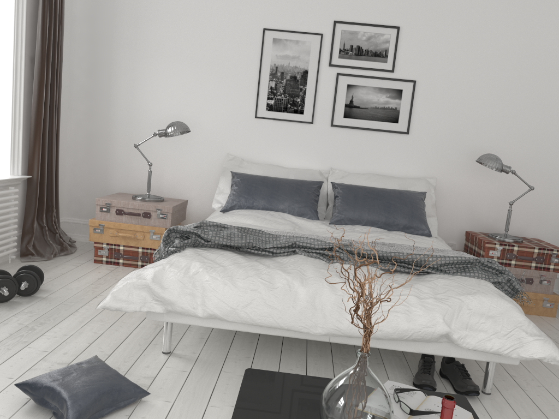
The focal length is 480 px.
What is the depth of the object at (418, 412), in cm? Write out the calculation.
Endpoints: (394, 389), (439, 413)
Physical span ≈ 16.9 cm
Span in pixels = √((439 - 394)² + (413 - 389)²) = 51 px
Distance from the camera = focal length × physical span / span in pixels = 480 × 16.9 / 51 = 159.1 cm
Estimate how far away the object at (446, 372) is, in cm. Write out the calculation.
Endpoints: (413, 379), (479, 388)
Physical span ≈ 34.9 cm
Span in pixels = √((479 - 413)² + (388 - 379)²) = 67 px
Distance from the camera = focal length × physical span / span in pixels = 480 × 34.9 / 67 = 250.0 cm
